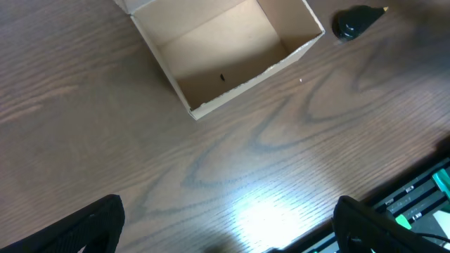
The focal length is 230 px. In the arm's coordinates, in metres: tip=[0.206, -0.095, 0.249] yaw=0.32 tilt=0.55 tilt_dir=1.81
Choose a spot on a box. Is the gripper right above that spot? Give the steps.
Box: at (222, 42)
Going straight down, the gripper lands at: (217, 164)
Gap right in the picture: about 0.006 m
Gap up in the picture: about 0.195 m
Picture right, in the arm's axes = (cos(yaw), sin(yaw)) = (cos(0.32), sin(0.32)) = (0.949, 0.315)
Picture up, in the arm's axes = (-sin(yaw), cos(yaw)) = (-0.315, 0.949)
Move = gap right * picture right + gap up * picture up = 0.006 * (0.949, 0.315) + 0.195 * (-0.315, 0.949) = (-0.056, 0.187) m
Goal = tip + move = (0.206, -0.095) + (-0.056, 0.187) = (0.150, 0.092) m
Distance to move = sqrt((-0.056)^2 + 0.187^2) = 0.195 m
Lined up (within 0.02 m)? 0.195 >= 0.02, so no
